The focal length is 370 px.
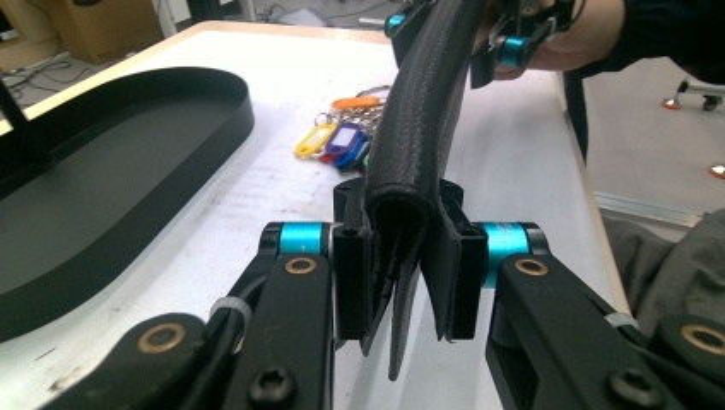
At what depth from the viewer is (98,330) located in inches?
7.57

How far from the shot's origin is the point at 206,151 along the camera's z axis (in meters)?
0.28

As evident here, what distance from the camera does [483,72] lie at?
8.17 inches

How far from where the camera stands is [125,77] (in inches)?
14.15

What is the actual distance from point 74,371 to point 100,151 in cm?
20.8

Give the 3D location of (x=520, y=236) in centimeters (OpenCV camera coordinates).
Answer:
(3.5, 0.7, 8.3)

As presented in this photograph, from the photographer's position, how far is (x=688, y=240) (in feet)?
1.07

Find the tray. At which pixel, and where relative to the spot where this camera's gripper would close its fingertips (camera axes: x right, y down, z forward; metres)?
(110, 171), offset (-0.211, -0.034, 0.181)

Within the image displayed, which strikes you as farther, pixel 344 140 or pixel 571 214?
pixel 344 140

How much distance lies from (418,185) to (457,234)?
0.044 ft

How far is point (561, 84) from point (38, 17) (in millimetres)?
2769

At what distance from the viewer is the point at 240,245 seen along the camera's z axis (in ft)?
0.78

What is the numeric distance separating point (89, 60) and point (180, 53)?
7.148 feet

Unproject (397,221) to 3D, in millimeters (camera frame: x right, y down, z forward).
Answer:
(8, 4, 86)

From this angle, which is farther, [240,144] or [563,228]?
[240,144]

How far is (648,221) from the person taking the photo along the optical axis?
4.055 ft

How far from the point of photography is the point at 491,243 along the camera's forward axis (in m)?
0.08

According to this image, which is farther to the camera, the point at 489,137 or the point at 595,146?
the point at 595,146
